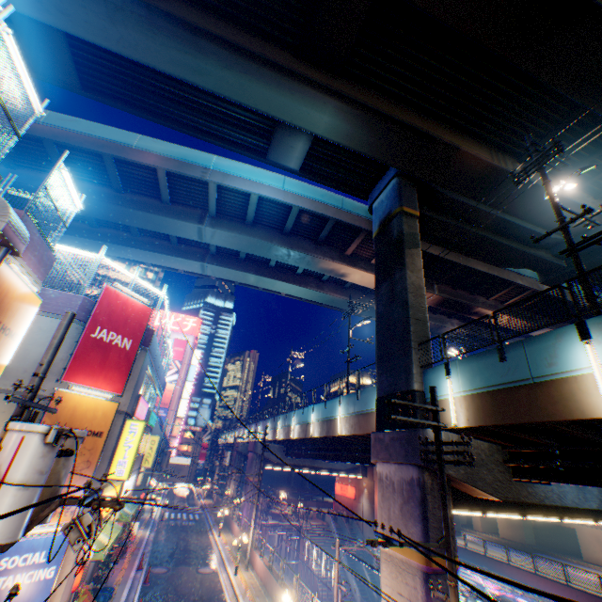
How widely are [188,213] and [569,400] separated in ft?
80.7

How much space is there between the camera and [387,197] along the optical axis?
20266mm

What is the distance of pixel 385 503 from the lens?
1316 cm

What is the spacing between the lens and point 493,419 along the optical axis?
1023 centimetres

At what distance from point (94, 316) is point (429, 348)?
1530cm

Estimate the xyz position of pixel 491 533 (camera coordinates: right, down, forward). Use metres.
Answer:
(31.17, 38.09, 49.25)

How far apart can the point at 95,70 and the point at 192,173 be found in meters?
7.13

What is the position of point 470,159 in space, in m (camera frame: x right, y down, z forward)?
(10.04, -8.37, 17.80)

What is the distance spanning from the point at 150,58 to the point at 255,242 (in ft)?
42.1

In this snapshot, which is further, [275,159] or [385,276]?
[275,159]

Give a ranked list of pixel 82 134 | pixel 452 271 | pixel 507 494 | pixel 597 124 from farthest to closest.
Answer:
1. pixel 452 271
2. pixel 82 134
3. pixel 597 124
4. pixel 507 494

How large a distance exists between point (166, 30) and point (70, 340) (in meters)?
14.3

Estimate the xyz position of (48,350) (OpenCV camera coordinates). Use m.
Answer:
(-5.20, 1.02, 6.20)

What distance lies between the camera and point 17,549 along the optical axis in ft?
32.1

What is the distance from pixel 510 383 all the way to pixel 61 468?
40.4 feet

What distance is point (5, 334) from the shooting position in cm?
816

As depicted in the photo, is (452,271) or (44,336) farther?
(452,271)

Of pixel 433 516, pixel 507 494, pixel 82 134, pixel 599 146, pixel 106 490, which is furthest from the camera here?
pixel 82 134

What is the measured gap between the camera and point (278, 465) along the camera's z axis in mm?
40188

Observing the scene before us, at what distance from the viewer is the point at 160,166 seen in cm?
2094

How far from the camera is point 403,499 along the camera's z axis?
39.9 ft

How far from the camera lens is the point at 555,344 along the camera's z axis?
8.93 m

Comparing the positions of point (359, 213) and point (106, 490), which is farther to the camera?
point (359, 213)
